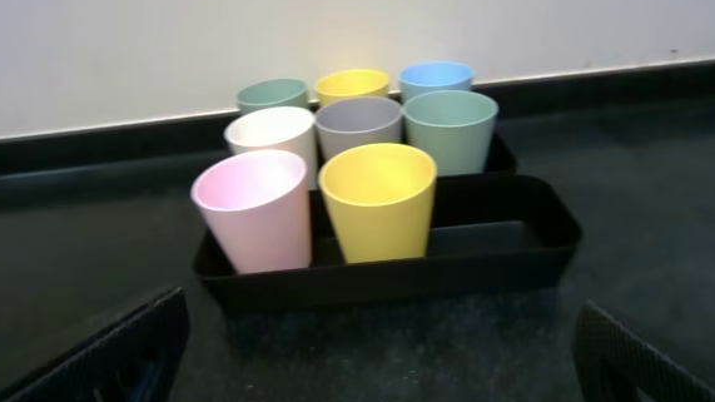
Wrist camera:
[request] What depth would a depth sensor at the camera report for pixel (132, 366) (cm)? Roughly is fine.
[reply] 8 centimetres
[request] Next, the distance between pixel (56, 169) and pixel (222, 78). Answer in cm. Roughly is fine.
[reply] 25 centimetres
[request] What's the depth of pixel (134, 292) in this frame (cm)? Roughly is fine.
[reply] 33 centimetres
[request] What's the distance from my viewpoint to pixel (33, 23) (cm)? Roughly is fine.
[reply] 43 centimetres
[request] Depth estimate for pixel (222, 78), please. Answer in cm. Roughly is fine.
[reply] 46 centimetres
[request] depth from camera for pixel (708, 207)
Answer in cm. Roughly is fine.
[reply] 33 centimetres
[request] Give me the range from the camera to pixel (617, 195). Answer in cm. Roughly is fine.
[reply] 35 centimetres
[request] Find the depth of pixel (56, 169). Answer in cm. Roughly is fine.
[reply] 51 centimetres
